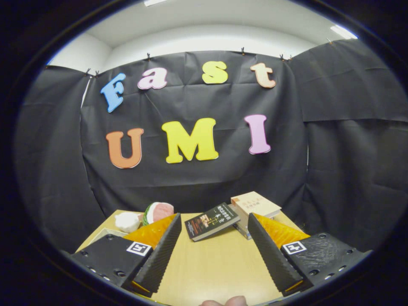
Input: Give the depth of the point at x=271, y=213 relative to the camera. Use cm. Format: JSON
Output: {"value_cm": 50.7}
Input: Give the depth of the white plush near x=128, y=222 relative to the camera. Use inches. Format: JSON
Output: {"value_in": 21.7}
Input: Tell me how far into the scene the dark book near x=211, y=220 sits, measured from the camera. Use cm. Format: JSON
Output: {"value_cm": 58.1}
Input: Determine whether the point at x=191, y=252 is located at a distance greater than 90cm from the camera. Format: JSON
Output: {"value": false}
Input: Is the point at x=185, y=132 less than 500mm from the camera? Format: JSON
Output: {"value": false}
